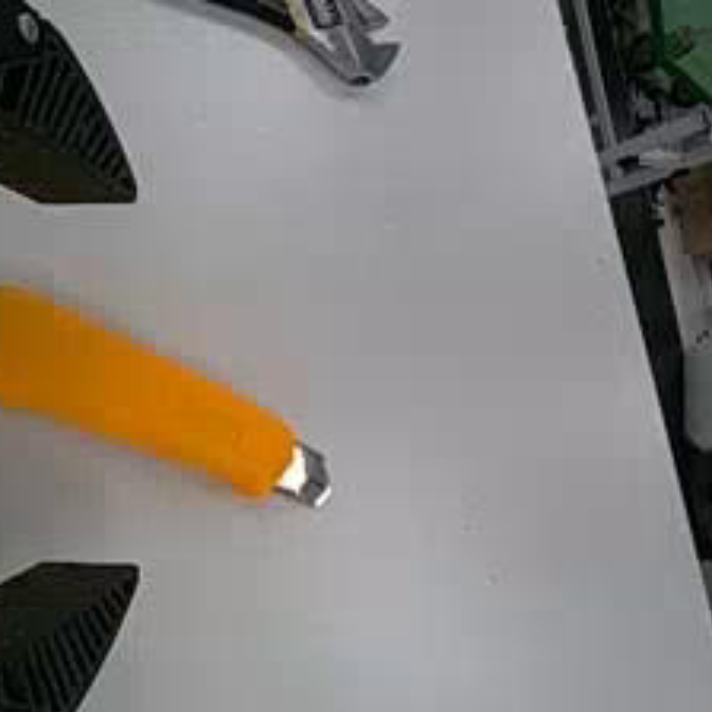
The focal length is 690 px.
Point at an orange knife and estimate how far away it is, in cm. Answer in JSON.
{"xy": [93, 383], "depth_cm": 19.8}
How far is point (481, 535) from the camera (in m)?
0.333
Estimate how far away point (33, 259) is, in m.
0.209
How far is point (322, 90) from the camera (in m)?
0.306
